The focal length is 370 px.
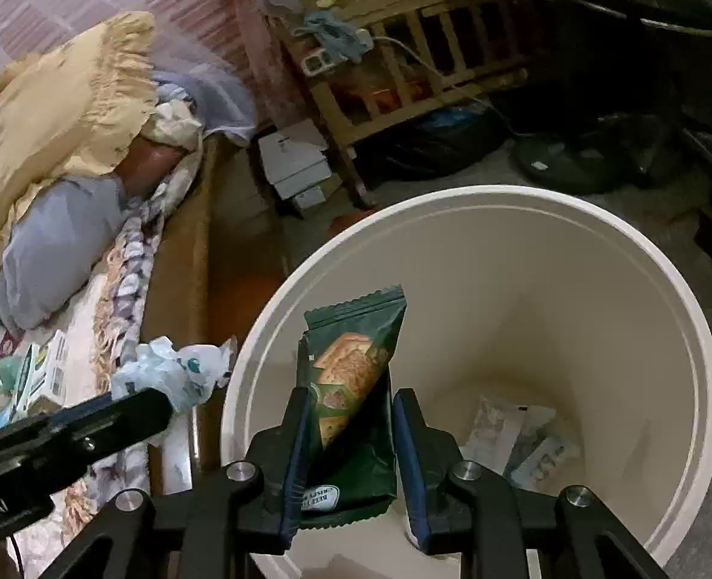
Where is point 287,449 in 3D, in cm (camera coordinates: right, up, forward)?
(-1.6, -3.9, 8.3)

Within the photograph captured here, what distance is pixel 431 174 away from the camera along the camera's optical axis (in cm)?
100.6

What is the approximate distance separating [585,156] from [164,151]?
37.73 inches

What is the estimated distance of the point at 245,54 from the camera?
1186 mm

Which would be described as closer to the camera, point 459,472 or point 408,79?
point 459,472

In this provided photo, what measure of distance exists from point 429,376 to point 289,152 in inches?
35.19

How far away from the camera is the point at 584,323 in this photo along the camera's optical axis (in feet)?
0.79

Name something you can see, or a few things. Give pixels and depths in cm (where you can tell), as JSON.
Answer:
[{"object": "cream plastic bin", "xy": [694, 361]}, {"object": "wooden crib", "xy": [403, 28], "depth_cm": 74.2}, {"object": "bag", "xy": [173, 367], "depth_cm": 13.7}, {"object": "yellow frilled pillow", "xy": [58, 119], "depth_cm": 32.9}, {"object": "green snack wrapper", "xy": [352, 379], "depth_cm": 11.2}]

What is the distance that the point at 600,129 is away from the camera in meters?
0.83

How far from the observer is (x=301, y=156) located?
1.02m

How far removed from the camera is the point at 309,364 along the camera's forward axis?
0.12 m

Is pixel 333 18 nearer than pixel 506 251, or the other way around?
pixel 506 251

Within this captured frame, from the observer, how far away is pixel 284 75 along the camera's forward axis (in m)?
1.20

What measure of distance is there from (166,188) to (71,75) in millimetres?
249

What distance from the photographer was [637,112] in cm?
77.7

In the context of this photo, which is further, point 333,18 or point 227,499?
point 333,18

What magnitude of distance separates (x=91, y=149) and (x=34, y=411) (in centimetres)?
30.9

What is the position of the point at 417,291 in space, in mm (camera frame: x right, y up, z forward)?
(48, -1, 288)
